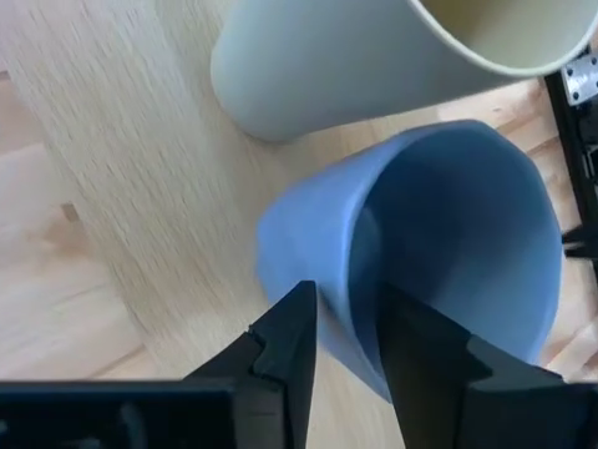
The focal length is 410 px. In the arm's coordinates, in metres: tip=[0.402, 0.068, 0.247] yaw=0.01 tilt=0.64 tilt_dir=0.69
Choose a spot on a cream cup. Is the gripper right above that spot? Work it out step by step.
Cream cup: at (358, 62)
Where the gripper would land: (237, 276)
Error right in the image ~ -0.007 m (measured parallel to the ground, though from here the point appears right of the landing spot)
Error up in the image ~ 0.057 m
Image right, in the arm's axes = (cos(yaw), sin(yaw)) = (cos(0.01), sin(0.01)) = (1.000, 0.010)
Image up, in the arm's axes = (-sin(yaw), cos(yaw)) = (-0.010, 1.000)
Move = error right * image right + error up * image up = -0.007 * (1.000, 0.010) + 0.057 * (-0.010, 1.000) = (-0.008, 0.057) m
Goal = tip + move = (0.402, 0.068) + (-0.008, 0.057) = (0.394, 0.125) m
Distance to move = sqrt((-0.008)**2 + 0.057**2) = 0.058 m
Lined up (within 0.02 m)? 0.058 >= 0.02, so no
